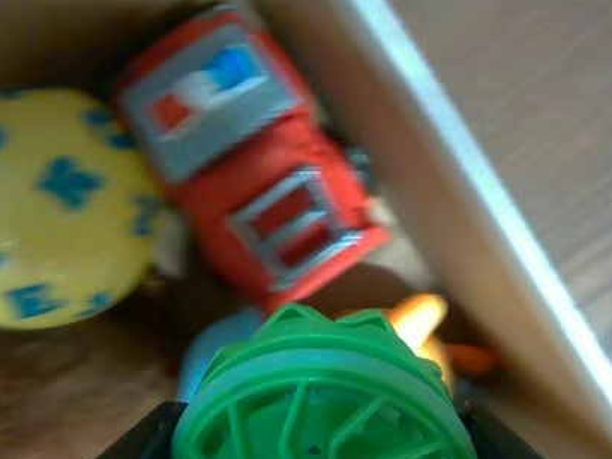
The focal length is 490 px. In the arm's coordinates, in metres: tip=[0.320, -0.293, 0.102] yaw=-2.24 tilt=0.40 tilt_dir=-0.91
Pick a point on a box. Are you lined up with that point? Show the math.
Box: pixel (50, 32)
Going straight down, the gripper lands at: (307, 429)
Error right in the picture ≈ -0.064 m
Error up in the picture ≈ 0.089 m
Picture right, in the arm's axes = (cos(yaw), sin(yaw)) = (cos(-2.24), sin(-2.24)) = (-0.620, -0.784)
Picture up, in the arm's axes = (-sin(yaw), cos(yaw)) = (0.784, -0.620)
Move = error right · picture right + error up · picture up = -0.064 · (-0.620, -0.784) + 0.089 · (0.784, -0.620) = (0.109, -0.005) m
Target = tip + move = (0.320, -0.293) + (0.109, -0.005) = (0.429, -0.298) m
Length of the move = √(0.109² + (-0.005)²) = 0.109 m
Lined up (within 0.02 m)? 0.109 ≥ 0.02, so no
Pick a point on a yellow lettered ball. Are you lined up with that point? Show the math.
Yellow lettered ball: pixel (24, 195)
Going straight down, the gripper lands at: (307, 429)
Error right in the picture ≈ -0.062 m
Error up in the picture ≈ 0.046 m
Picture right, in the arm's axes = (cos(yaw), sin(yaw)) = (cos(-2.24), sin(-2.24)) = (-0.620, -0.784)
Picture up, in the arm's axes = (-sin(yaw), cos(yaw)) = (0.784, -0.620)
Move = error right · picture right + error up · picture up = -0.062 · (-0.620, -0.784) + 0.046 · (0.784, -0.620) = (0.075, 0.020) m
Target = tip + move = (0.320, -0.293) + (0.075, 0.020) = (0.395, -0.273) m
Length of the move = √(0.075² + 0.020²) = 0.078 m
Lined up (within 0.02 m)? 0.078 ≥ 0.02, so no
